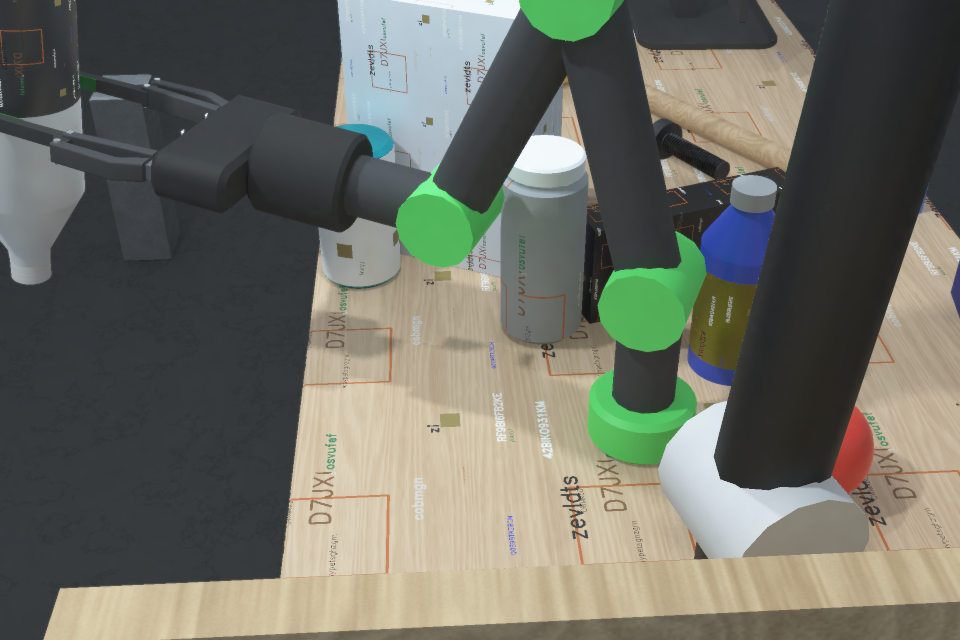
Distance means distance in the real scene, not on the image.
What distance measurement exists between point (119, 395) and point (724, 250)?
4.534 ft

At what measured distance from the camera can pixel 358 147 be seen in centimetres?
77.4

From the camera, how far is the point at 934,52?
37.1 centimetres

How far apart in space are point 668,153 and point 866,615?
2.815 ft

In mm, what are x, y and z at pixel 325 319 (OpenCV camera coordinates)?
(-123, 0, 911)

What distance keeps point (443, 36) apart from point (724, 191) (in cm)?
25.2

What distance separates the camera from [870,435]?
0.713 meters

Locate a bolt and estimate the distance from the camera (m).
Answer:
(687, 150), 1.098 m

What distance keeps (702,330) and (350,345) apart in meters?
0.267

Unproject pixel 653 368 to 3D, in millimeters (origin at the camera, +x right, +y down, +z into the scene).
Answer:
(112, 31, 736)

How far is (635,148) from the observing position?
66.0cm

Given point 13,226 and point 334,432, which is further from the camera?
point 13,226

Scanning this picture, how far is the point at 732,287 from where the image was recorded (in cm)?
79.0

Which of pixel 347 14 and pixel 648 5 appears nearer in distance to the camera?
pixel 347 14

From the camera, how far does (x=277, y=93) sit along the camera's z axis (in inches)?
115.45

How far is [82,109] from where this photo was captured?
9.383 ft

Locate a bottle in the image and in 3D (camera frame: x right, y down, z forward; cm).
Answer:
(730, 278), at (17.3, -2.9, 78.7)

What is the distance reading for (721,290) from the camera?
796 mm
